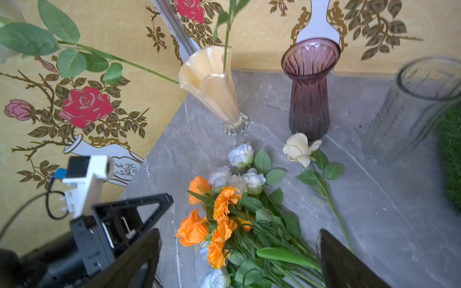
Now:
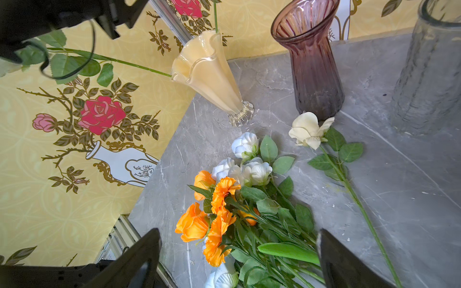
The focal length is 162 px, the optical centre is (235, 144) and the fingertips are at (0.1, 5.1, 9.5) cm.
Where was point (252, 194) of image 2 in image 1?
[249, 203]
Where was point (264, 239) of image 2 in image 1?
[259, 244]
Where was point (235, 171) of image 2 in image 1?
[234, 181]
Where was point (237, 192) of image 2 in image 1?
[238, 201]
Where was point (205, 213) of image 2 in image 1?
[206, 219]
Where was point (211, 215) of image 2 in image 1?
[211, 221]
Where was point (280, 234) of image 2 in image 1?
[274, 240]
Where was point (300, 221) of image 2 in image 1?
[289, 229]
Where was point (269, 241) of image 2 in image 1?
[264, 246]
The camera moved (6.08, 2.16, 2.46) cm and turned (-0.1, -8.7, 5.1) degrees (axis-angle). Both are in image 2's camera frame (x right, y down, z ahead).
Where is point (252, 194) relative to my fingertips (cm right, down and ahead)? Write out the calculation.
In image 1: (249, 203)
Lens distortion: small
With the camera's turn undone = (249, 203) rotated by (0.1, 8.7, -5.1) degrees = (280, 202)
Disparity in x = 280 − 252 = 28 px
Pixels from centre = 280 − 235 = 45 px
Depth = (focal length × move right − pixels from centre × move ahead) / disparity = (162 × 6.08 − 45 × 2.46) / 28 = (984.96 − 110.7) / 28 = 874.26 / 28 = 31.2 cm
Right of the camera ≈ 3.2 cm
Down from the camera ≈ 8.9 cm
Offset = (right, down, depth) − fingertips = (3.2, 8.9, 31.2) − (0.1, 5.1, 9.5) = (3.1, 3.8, 21.7) cm
Between the fingers? no
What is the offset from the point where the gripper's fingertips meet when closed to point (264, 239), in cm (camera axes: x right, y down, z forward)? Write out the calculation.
In image 1: (259, 244)
Lens distortion: small
With the camera's turn undone = (259, 244) rotated by (0.1, 8.7, -5.1) degrees = (294, 244)
Disparity in x = 294 − 264 = 30 px
Pixels from centre = 294 − 235 = 59 px
Depth = (focal length × move right − pixels from centre × move ahead) / disparity = (162 × 6.08 − 59 × 2.46) / 30 = (984.96 − 145.14) / 30 = 839.82 / 30 = 28.0 cm
Right of the camera ≈ 5.0 cm
Down from the camera ≈ 15.3 cm
Offset = (right, down, depth) − fingertips = (5.0, 15.3, 28.0) − (0.1, 5.1, 9.5) = (4.9, 10.2, 18.5) cm
Between the fingers? no
